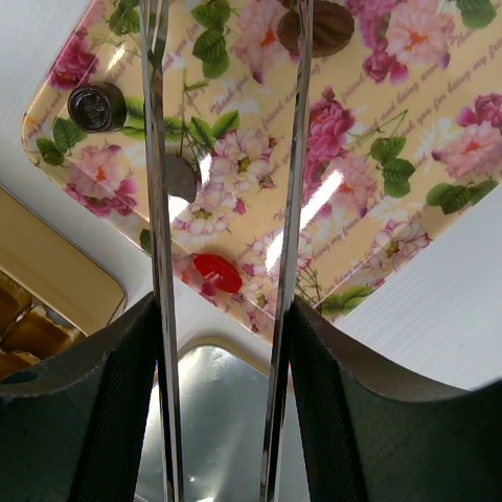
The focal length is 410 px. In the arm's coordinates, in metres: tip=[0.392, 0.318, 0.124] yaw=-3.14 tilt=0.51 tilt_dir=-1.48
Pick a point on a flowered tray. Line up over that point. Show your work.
Flowered tray: at (436, 99)
Spot straight below the gripper: (234, 221)
Offset right in the picture ≈ 0.103 m
Offset up in the picture ≈ 0.069 m
Picture right, in the arm's axes = (cos(yaw), sin(yaw)) = (cos(-3.14), sin(-3.14)) = (-1.000, -0.002)
Picture up, in the arm's axes = (-sin(yaw), cos(yaw)) = (0.002, -1.000)
Move = offset right × picture right + offset up × picture up = 0.103 × (-1.000, -0.002) + 0.069 × (0.002, -1.000) = (-0.103, -0.069) m
Target = tip + move = (0.392, 0.318) + (-0.103, -0.069) = (0.289, 0.249) m
Length of the move = √((-0.103)² + (-0.069)²) = 0.124 m
Lined up already (within 0.02 m)? 0.124 ≥ 0.02, so no
